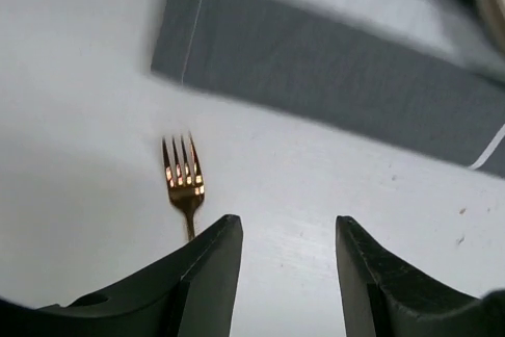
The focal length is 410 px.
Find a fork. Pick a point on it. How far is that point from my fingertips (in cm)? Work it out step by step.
Where the fingertips would meet: pixel (286, 223), depth ≈ 14.9 cm
Fork: pixel (185, 182), depth ≈ 27.0 cm
Ahead = object depth - fingertip depth = 27.0 - 14.9 = 12.1 cm
Right of the fingertips ≈ -7.2 cm
Down from the fingertips ≈ -1.4 cm
Total distance = √(ahead² + right² + down²) = √(12.1² + (-7.2)² + (-1.4)²) = 14.1 cm
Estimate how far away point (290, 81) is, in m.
0.259
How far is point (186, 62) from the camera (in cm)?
24.0
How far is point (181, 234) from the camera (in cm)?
28.2
